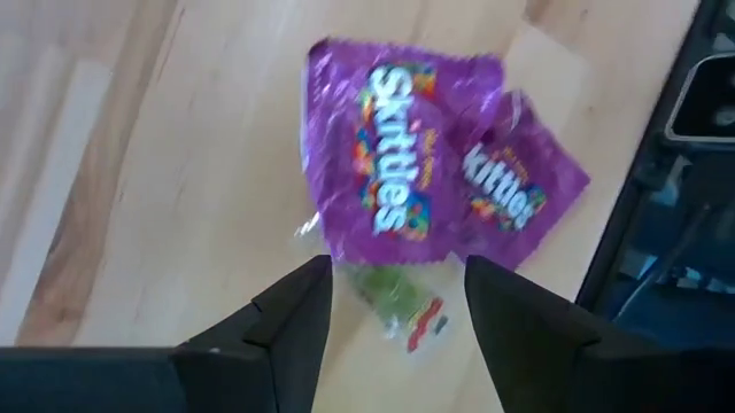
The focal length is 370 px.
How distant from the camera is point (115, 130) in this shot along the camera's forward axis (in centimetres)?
12.1

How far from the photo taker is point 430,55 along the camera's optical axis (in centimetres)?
13.6

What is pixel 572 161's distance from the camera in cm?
17.5

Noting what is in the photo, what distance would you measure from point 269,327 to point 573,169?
164 mm

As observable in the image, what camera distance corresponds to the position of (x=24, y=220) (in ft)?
0.385

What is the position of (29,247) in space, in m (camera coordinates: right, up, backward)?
(-0.110, -0.012, -0.119)

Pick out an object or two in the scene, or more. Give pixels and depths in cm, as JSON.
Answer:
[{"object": "small green sweet", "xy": [395, 295], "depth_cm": 16.3}]

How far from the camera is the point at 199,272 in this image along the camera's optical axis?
13.6cm

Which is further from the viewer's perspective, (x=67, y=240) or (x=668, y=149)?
(x=668, y=149)

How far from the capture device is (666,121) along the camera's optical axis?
182 mm

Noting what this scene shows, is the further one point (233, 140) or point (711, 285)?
point (711, 285)

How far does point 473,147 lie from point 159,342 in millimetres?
141

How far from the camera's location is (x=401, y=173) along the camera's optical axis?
0.133 m

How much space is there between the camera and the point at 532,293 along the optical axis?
80mm

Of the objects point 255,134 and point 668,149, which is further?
point 668,149

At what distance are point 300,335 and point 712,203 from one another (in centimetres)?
19.8

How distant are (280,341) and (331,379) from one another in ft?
0.365

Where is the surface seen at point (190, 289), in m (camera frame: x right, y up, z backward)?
(-0.066, -0.030, -0.136)
